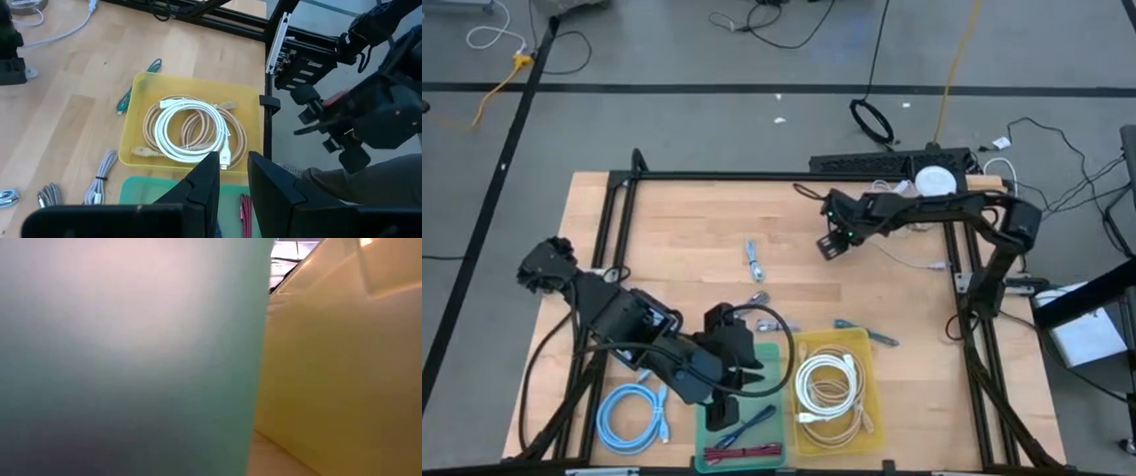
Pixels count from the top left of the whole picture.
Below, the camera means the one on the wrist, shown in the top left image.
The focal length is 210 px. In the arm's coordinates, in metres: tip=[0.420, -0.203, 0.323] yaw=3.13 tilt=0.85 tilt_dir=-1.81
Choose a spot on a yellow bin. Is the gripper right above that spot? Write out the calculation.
Yellow bin: at (134, 125)
Spot straight below the gripper: (174, 211)
Error right in the picture ≈ -0.094 m
Error up in the picture ≈ 0.159 m
Picture right, in the arm's axes = (cos(yaw), sin(yaw)) = (cos(3.13), sin(3.13)) = (-1.000, 0.012)
Picture up, in the arm's axes = (-sin(yaw), cos(yaw)) = (-0.012, -1.000)
Move = error right × picture right + error up × picture up = -0.094 × (-1.000, 0.012) + 0.159 × (-0.012, -1.000) = (0.092, -0.160) m
Target = tip + move = (0.420, -0.203) + (0.092, -0.160) = (0.512, -0.363) m
Length of the move = √(0.092² + (-0.160)²) = 0.185 m
Lined up (within 0.02 m)? 0.185 ≥ 0.02, so no
